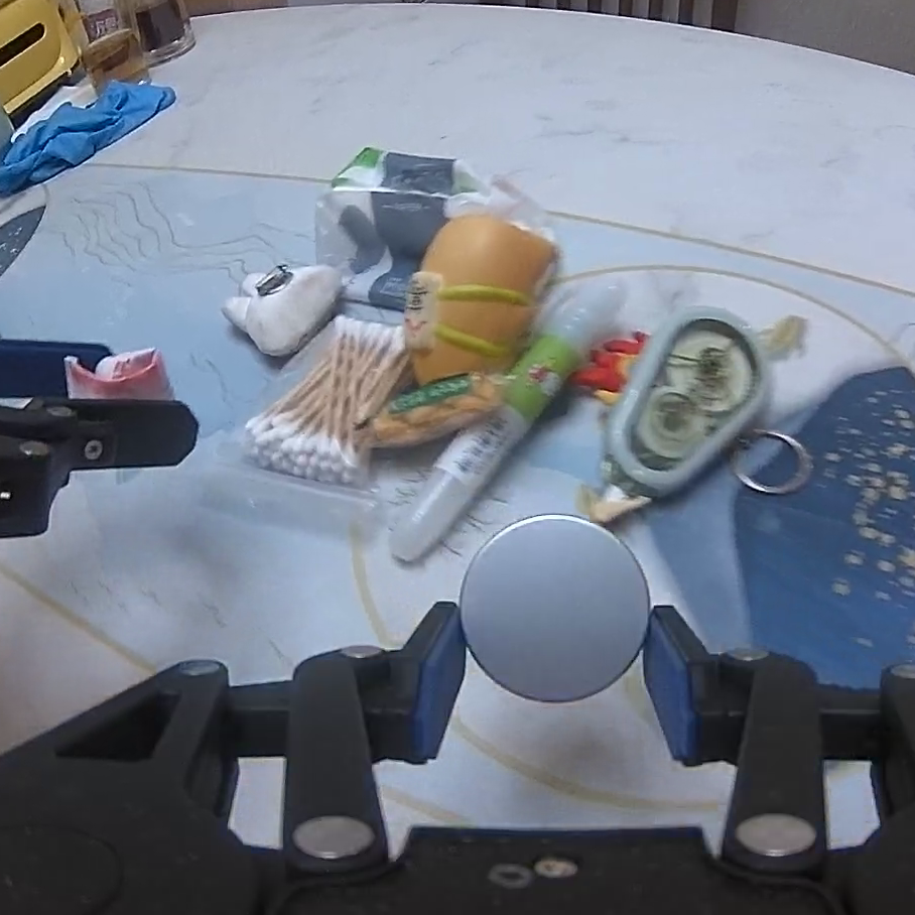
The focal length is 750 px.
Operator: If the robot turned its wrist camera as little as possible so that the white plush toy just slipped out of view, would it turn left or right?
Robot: right
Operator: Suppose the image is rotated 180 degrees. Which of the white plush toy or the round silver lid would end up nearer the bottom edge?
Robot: the white plush toy
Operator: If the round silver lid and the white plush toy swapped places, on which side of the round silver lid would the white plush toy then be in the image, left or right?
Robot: right
